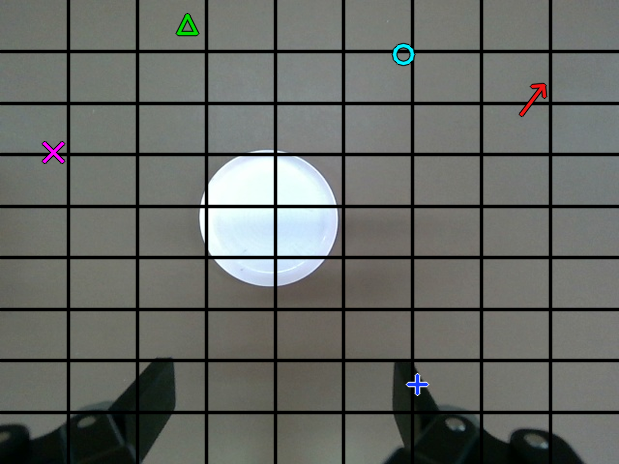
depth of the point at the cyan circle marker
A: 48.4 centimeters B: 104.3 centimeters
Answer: A
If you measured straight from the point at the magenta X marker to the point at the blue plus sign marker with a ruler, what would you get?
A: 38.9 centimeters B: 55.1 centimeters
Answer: B
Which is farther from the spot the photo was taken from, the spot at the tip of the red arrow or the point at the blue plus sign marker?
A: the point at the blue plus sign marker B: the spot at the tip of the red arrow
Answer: B
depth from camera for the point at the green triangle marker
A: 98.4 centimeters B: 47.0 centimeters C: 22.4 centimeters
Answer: B
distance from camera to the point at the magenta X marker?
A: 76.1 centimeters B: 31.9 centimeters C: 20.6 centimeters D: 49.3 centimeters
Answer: D
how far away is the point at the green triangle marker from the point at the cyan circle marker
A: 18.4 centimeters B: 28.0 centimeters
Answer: B
